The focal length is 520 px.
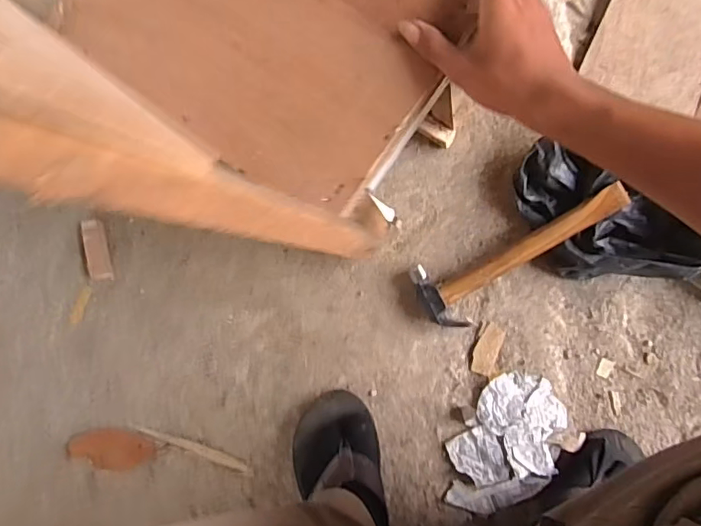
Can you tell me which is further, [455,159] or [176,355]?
[176,355]

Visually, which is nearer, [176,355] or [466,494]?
[466,494]

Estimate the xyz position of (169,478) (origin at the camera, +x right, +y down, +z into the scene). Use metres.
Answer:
(-0.240, 0.290, 0.704)

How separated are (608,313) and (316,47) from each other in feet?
1.393

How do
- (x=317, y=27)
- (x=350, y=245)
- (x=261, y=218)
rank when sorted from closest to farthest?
1. (x=261, y=218)
2. (x=350, y=245)
3. (x=317, y=27)

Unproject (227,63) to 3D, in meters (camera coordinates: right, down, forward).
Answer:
(-0.101, -0.165, 0.455)

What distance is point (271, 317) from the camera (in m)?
0.679

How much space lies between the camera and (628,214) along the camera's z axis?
0.545 meters

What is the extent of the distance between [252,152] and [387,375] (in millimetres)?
324

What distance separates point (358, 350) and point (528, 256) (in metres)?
0.234

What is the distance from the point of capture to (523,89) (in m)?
0.364

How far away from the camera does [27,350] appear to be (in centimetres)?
76.5

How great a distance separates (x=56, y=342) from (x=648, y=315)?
77.2 cm

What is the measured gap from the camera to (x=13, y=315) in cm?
77.2

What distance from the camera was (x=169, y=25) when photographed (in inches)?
18.24

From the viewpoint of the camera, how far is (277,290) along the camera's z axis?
67.8 cm

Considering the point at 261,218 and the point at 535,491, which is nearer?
the point at 261,218

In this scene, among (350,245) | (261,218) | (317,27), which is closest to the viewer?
(261,218)

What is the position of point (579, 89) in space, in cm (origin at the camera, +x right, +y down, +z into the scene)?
(15.3, -11.5, 34.4)

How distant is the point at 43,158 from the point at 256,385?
0.558 meters

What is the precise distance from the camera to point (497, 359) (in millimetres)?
605

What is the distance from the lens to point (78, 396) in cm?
73.7

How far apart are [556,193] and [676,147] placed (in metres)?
0.280
